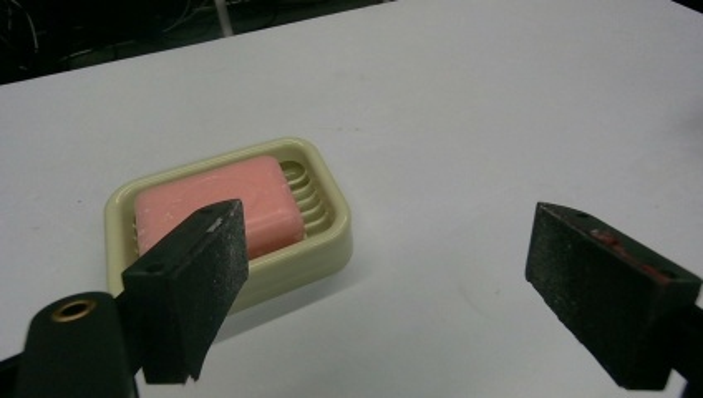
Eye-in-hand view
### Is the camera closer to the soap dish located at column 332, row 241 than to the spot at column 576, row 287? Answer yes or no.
no

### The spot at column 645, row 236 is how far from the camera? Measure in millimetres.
228 millimetres

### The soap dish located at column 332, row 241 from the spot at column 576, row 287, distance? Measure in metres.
0.122 metres

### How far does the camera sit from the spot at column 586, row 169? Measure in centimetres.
26.2 centimetres

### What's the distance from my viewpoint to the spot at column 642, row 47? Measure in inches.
14.7 inches

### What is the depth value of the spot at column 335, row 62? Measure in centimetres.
33.8 centimetres

